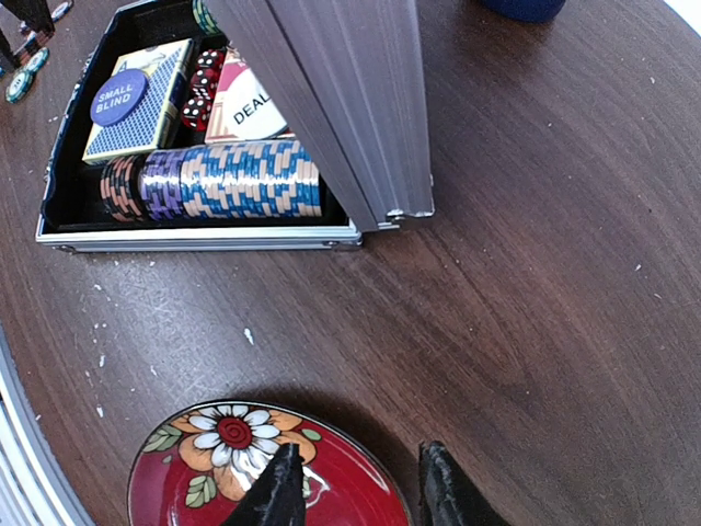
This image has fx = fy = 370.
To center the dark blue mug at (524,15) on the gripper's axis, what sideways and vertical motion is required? Right 124 mm, then up 168 mm.
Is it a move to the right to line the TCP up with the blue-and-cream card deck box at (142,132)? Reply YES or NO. NO.
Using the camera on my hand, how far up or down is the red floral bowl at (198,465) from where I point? Down 79 mm.
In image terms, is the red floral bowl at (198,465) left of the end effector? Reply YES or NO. YES.
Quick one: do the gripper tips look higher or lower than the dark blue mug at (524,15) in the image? Lower.
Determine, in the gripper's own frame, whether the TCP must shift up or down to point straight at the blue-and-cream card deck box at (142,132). Up.
